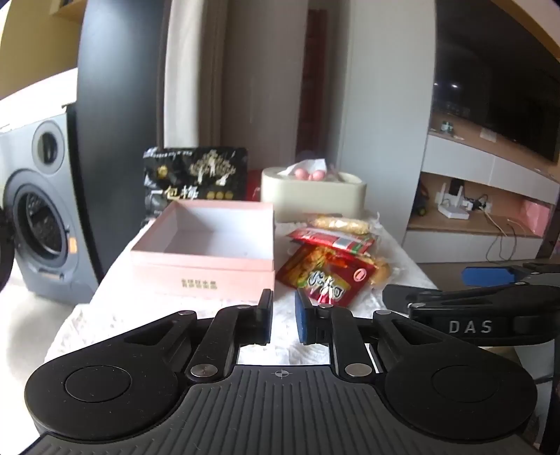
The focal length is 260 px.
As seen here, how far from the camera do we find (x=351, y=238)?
0.40m

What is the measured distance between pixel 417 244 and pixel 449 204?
485 millimetres

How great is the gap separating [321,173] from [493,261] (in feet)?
5.69

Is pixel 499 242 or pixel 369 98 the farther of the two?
pixel 499 242

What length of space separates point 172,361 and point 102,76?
2.649ft

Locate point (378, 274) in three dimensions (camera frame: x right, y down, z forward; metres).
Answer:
(0.144, 0.064, 0.364)

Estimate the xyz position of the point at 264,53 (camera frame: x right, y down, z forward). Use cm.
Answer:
(-5.9, -64.0, 78.8)

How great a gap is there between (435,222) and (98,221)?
167.3cm

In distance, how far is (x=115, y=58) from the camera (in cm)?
49.1

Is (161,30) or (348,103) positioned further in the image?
(348,103)

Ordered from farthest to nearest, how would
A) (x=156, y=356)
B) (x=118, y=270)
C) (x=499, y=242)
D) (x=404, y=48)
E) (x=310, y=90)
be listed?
(x=499, y=242), (x=310, y=90), (x=404, y=48), (x=118, y=270), (x=156, y=356)

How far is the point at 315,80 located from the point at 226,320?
139.1 cm

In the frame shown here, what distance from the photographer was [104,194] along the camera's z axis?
2.267ft

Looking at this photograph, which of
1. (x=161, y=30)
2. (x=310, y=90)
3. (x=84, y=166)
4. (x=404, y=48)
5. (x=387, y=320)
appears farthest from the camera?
(x=310, y=90)

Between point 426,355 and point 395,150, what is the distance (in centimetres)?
121.4

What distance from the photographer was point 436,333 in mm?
73

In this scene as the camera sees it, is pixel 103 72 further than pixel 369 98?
No

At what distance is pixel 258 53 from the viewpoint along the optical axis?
0.78 metres

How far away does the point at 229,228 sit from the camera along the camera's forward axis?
20.19 inches

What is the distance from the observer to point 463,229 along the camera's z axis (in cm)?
134.3

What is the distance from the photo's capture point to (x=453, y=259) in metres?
1.41

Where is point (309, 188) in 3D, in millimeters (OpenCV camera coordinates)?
(60, -88, 534)

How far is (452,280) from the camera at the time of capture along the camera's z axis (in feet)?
4.24
